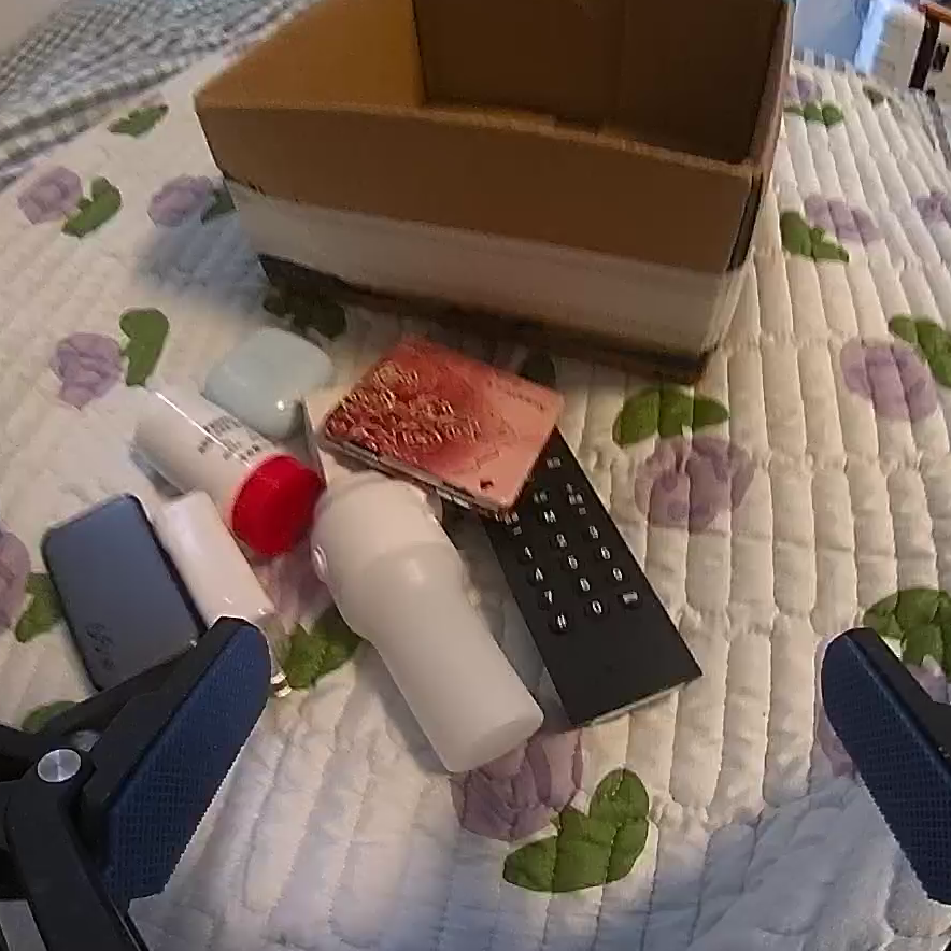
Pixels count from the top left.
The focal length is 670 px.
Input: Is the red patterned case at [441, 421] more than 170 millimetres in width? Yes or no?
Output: no
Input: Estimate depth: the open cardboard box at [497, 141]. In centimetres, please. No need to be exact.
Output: 19 centimetres
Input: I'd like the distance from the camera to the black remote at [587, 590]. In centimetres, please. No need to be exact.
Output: 20 centimetres
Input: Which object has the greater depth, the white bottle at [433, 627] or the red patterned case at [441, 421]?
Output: the red patterned case
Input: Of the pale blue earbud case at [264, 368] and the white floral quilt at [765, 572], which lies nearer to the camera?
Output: the white floral quilt
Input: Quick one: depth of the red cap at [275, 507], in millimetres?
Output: 210 millimetres
